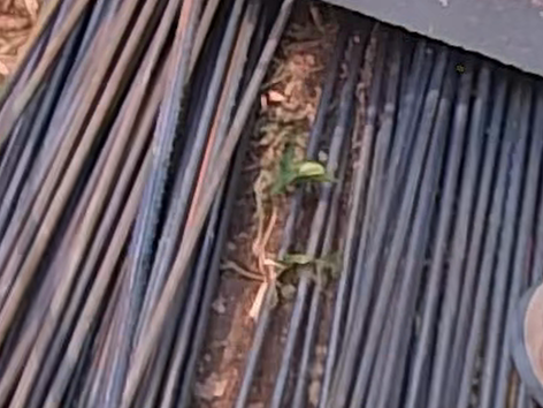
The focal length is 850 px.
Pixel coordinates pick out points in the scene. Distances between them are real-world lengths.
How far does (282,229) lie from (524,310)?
154mm

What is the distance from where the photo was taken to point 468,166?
1.915 feet

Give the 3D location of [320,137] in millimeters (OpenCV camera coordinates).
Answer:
(33, -47, 596)

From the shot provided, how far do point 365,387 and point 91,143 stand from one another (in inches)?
8.27

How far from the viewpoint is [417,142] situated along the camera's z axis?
56.5 centimetres

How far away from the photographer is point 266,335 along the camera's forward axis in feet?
1.744

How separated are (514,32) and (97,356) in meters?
0.327

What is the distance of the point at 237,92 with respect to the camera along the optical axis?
21.81 inches

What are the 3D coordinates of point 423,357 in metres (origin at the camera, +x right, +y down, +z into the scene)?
(0.087, 0.089, 0.510)

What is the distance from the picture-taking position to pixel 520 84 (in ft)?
1.980

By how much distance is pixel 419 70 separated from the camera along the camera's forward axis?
58.0 centimetres

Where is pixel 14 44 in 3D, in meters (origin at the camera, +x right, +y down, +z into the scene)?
(-0.195, -0.121, 0.622)

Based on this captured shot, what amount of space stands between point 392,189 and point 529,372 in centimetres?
13.3

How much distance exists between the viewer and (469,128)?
23.33 inches

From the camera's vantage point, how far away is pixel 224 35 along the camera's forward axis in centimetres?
57.0

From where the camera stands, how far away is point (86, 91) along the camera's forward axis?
1.665 feet
